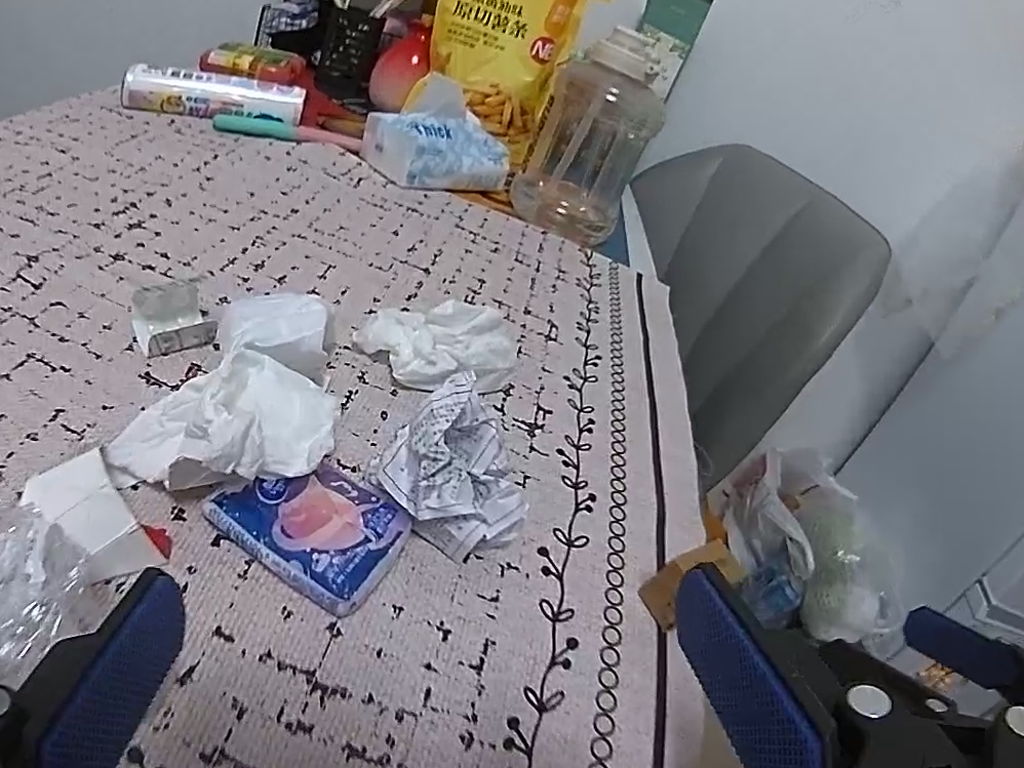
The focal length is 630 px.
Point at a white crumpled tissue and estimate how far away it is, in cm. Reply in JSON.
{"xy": [244, 423], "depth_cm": 22.5}
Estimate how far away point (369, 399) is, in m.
0.342
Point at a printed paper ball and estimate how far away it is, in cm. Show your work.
Pixel: (450, 463)
Endpoints: (413, 416), (514, 534)
Size in the image = √((514 − 413)² + (534 − 416)²) = 155 px
Physical size ≈ 6.9 cm
Distance from the camera = focal length × physical size ÷ size in the image = 630 × 6.9 ÷ 155 = 28.0 cm
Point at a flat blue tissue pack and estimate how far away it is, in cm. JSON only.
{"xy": [313, 536], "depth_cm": 23.5}
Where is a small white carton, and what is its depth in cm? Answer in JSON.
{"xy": [90, 504], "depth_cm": 20.5}
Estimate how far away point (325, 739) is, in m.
0.195
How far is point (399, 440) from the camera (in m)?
0.269
